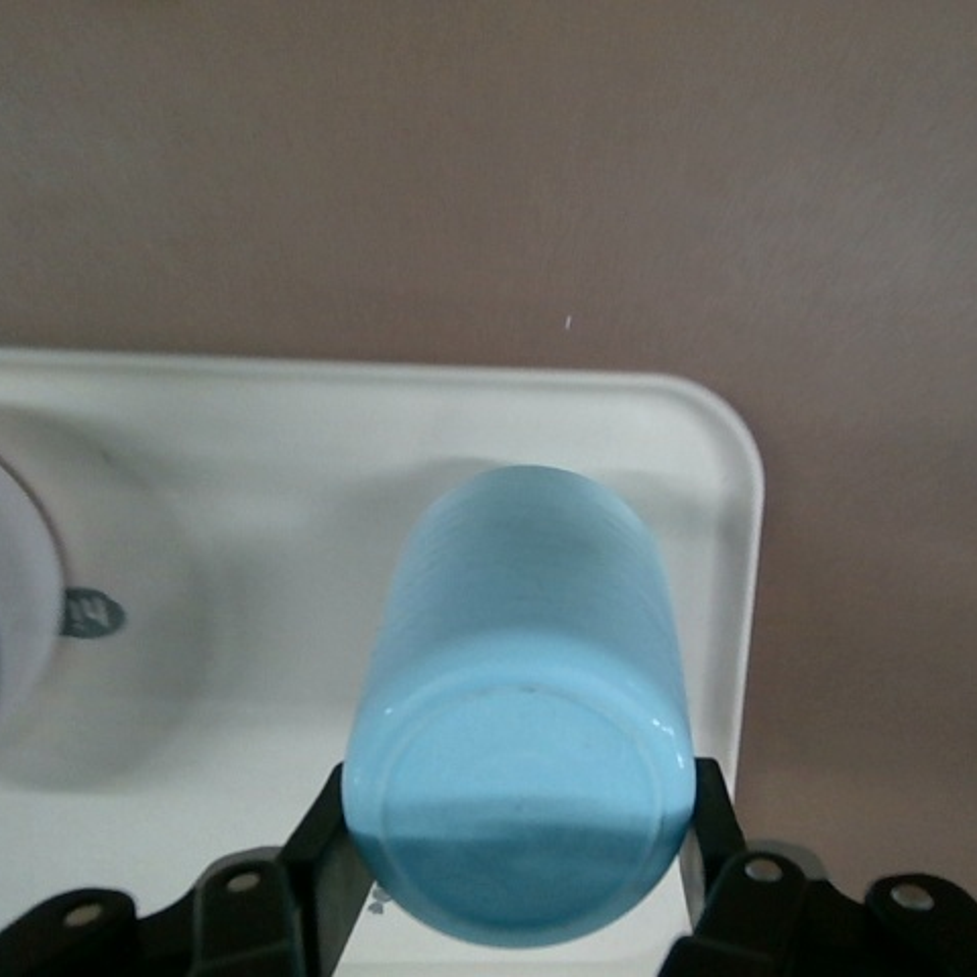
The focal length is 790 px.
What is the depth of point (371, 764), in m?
0.126
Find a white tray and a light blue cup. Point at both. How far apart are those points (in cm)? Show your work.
White tray: pixel (239, 499), depth ≈ 23.0 cm
Light blue cup: pixel (520, 782), depth ≈ 12.7 cm
Gap in the image plane ≈ 10.0 cm
Depth gap = 23.0 − 12.7 = 10.3 cm
Total distance = √(gap in the image plane² + depth gap²) = √(10.0² + 10.3²) = 14.4 cm
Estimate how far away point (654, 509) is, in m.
0.236
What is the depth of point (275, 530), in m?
0.232
